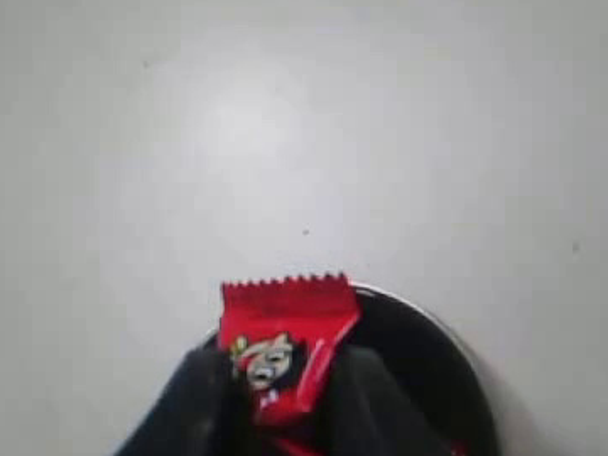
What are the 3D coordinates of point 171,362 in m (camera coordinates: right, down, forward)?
(-0.040, 0.040, 0.250)

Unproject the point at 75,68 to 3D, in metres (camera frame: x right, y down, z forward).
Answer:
(-0.089, -0.062, 0.319)

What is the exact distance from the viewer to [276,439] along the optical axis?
0.365 feet

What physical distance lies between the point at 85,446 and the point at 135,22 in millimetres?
159

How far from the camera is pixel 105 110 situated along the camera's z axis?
0.304 meters

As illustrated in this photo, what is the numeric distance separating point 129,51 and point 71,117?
1.30 inches

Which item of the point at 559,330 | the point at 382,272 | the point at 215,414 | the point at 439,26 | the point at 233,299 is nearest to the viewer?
the point at 215,414

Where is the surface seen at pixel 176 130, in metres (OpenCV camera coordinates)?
(-0.044, -0.034, 0.287)

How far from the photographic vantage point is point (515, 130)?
241 millimetres

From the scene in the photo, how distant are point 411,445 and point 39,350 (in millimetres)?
204

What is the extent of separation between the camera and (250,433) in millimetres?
112

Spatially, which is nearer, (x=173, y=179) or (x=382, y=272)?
(x=382, y=272)

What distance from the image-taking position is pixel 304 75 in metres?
0.277

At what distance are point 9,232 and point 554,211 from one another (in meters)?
0.185

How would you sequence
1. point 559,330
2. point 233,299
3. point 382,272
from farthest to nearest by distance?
point 382,272 > point 559,330 > point 233,299

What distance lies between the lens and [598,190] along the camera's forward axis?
226 mm

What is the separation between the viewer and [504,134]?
0.795ft

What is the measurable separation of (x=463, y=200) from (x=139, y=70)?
136 millimetres

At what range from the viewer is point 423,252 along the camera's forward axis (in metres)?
0.236

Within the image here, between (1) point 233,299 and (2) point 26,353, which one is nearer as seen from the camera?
(1) point 233,299

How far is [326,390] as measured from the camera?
112 millimetres

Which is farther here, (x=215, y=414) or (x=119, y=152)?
(x=119, y=152)
